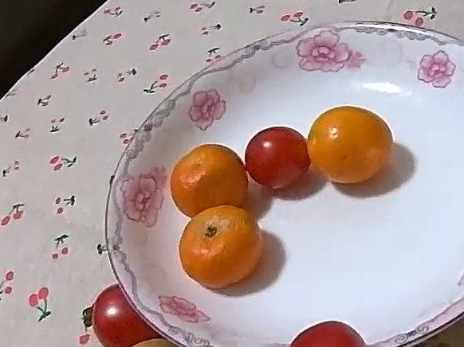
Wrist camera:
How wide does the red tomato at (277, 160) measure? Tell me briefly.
I'd estimate 27 millimetres.

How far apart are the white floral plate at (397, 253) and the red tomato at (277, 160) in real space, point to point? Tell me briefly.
Roughly 65 millimetres in a straight line.

